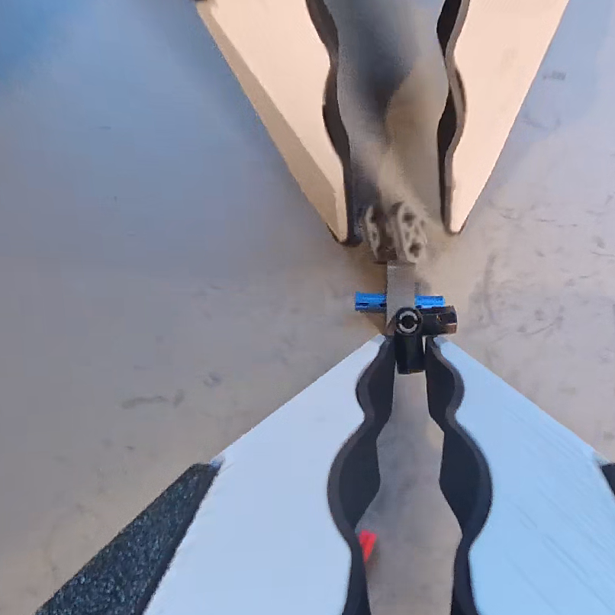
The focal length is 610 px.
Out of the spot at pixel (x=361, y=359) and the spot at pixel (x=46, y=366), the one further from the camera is the spot at pixel (x=46, y=366).
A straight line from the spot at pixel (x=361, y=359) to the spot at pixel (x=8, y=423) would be 10.6 cm long.
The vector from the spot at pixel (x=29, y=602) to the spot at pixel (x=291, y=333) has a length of 9.6 cm.
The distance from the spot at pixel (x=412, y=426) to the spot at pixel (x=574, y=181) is 8.7 cm.
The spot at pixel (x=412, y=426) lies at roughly 16.3 cm from the camera.
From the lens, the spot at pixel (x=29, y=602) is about 16.2 cm away.
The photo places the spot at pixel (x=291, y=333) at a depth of 17.5 cm.
